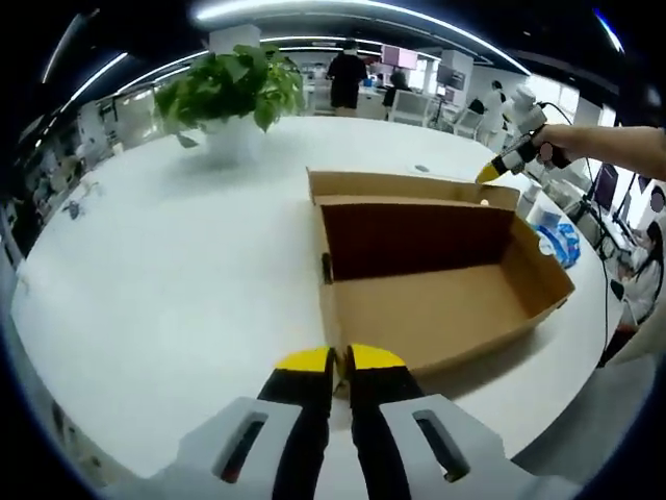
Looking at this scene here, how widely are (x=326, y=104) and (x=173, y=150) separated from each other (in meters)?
2.529

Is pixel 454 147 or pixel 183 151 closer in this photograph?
pixel 183 151

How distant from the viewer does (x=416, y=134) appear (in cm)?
80.6

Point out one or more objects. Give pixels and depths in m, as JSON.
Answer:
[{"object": "potted plant", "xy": [224, 95], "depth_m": 0.300}]

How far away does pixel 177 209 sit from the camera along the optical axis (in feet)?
1.072

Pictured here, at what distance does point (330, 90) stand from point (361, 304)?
3.017 metres

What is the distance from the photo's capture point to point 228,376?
0.159 metres

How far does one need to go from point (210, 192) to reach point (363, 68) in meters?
2.649

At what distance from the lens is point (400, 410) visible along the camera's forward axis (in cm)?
5.5

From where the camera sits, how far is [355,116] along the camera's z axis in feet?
8.308

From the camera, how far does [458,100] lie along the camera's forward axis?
9.256ft

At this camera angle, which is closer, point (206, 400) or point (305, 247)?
point (206, 400)

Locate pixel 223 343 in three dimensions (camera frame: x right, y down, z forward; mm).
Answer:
(-117, 94, 181)

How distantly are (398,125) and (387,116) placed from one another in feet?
6.102

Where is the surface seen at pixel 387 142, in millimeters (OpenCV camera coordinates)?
(153, -349, 656)

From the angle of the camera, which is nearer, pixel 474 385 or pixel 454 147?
pixel 474 385

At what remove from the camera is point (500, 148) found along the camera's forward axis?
2889 mm

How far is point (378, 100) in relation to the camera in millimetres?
2419
